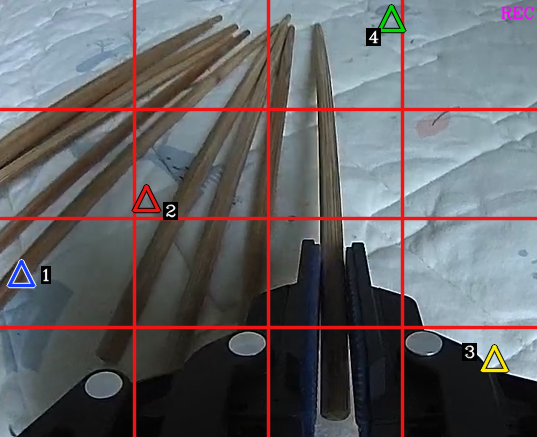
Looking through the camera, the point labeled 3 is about 122 mm away.
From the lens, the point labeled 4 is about 268 mm away.
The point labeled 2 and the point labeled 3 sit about 148 mm from each other.
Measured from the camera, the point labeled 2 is 195 mm away.
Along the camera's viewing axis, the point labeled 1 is 174 mm out.
